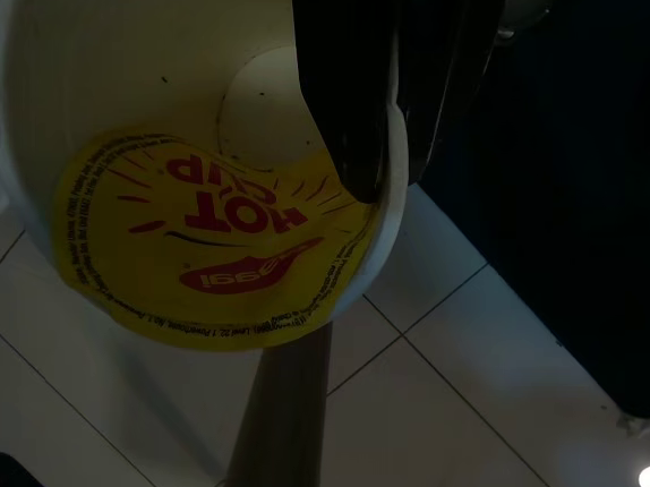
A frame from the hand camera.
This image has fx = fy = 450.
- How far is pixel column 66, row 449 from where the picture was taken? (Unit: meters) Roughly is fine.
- About 0.91 meters.
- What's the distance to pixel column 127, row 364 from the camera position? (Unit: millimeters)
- About 854 millimeters.
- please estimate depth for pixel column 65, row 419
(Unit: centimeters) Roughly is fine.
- About 90 centimeters.
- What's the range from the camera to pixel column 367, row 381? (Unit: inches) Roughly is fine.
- About 31 inches.
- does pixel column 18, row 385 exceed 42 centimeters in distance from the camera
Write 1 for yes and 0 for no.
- 1
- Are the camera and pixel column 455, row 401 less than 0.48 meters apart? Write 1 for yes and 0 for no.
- 0
